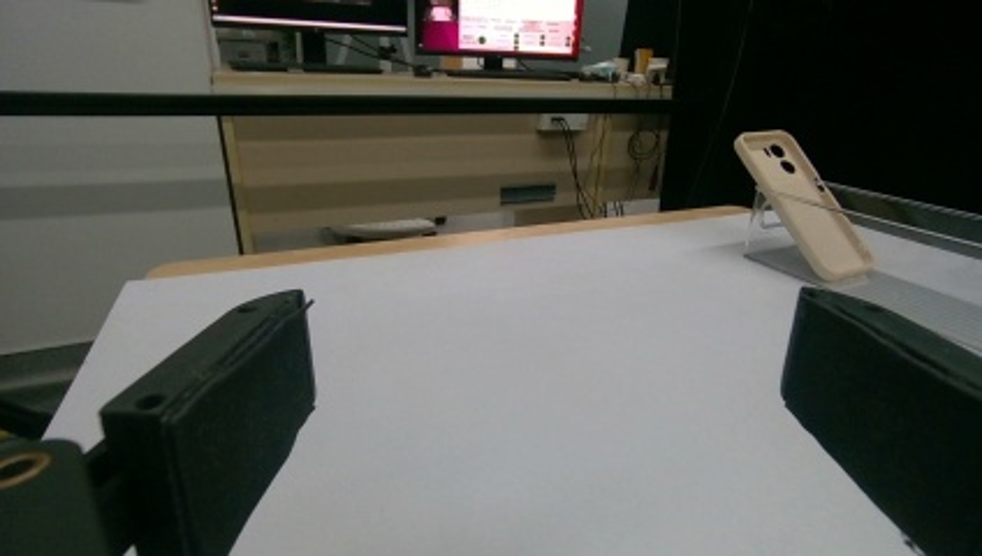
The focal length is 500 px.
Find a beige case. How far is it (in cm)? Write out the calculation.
Pixel: (802, 202)
Edges: (755, 133), (852, 277)
Apparent span = sqrt((852 - 755)^2 + (277 - 133)^2) = 174 px
True span: about 17.6 cm
Distance = focal length * true span / apparent span = 500 * 17.6 / 174 = 50.6 cm
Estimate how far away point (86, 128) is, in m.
1.139
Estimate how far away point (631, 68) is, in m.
2.079
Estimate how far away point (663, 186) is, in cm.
164.7
